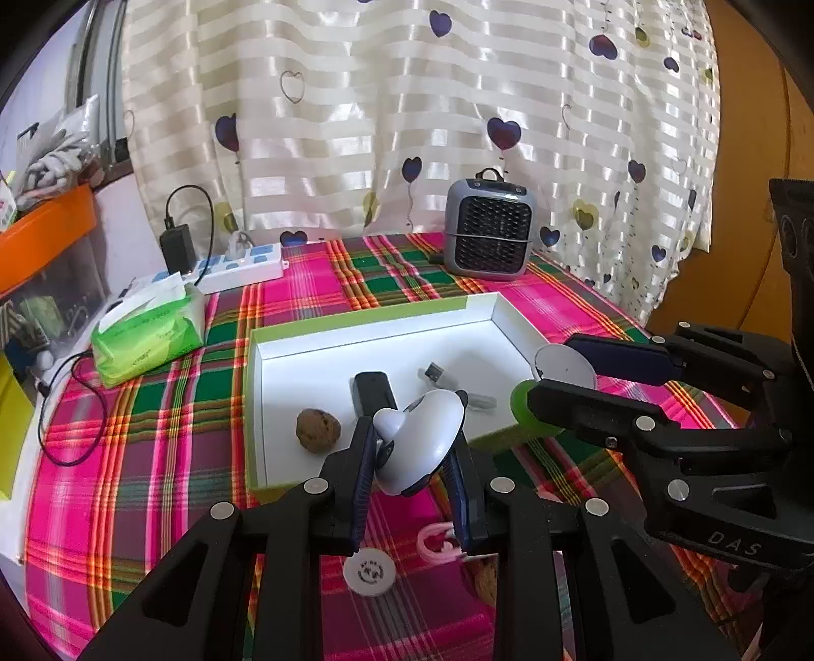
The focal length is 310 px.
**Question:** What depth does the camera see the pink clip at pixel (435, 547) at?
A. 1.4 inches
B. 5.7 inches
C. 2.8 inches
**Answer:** B

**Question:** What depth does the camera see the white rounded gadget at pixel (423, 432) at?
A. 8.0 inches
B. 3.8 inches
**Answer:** B

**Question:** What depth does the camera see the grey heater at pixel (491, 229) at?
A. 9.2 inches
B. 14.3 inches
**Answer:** B

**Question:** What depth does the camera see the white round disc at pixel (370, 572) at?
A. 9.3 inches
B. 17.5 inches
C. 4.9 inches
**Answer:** C

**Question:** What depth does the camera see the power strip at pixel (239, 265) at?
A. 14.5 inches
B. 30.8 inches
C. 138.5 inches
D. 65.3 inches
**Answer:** A

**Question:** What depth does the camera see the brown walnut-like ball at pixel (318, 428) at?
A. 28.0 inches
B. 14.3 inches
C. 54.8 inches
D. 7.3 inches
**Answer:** D

